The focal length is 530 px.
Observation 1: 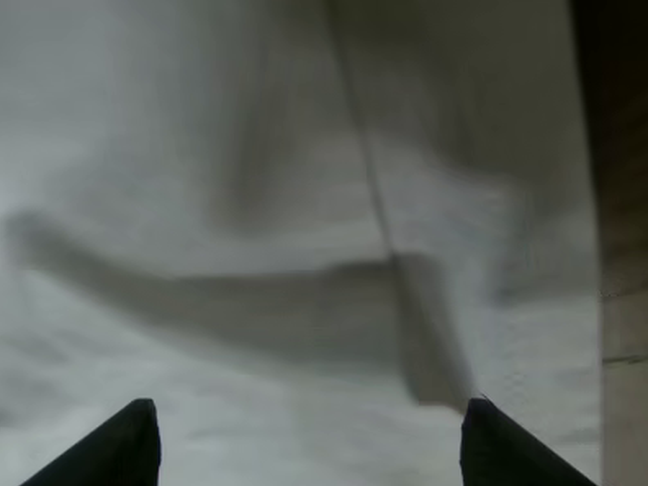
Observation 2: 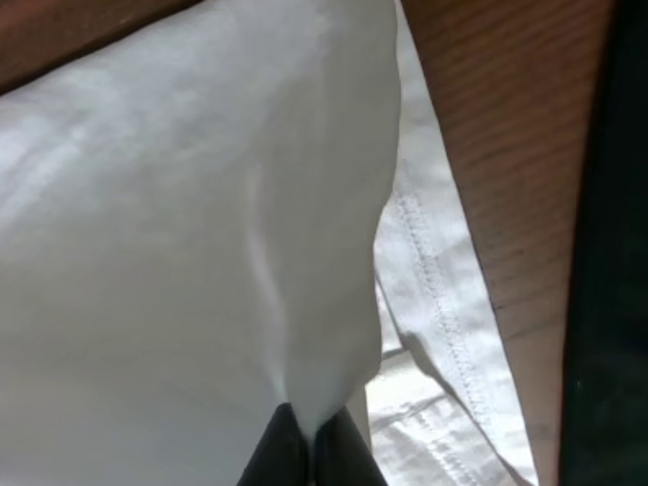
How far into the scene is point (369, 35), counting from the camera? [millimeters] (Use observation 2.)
148 mm.

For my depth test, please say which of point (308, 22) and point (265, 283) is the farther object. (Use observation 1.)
Point (265, 283).

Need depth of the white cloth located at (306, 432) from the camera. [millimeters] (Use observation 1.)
148 mm.

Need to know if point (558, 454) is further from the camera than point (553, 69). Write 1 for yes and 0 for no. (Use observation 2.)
1

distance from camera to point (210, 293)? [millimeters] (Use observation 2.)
187 mm.

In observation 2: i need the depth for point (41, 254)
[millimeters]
182 mm.

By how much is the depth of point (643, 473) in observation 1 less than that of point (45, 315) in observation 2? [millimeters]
67 mm.

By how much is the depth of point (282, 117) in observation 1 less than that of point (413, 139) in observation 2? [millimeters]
53 mm.

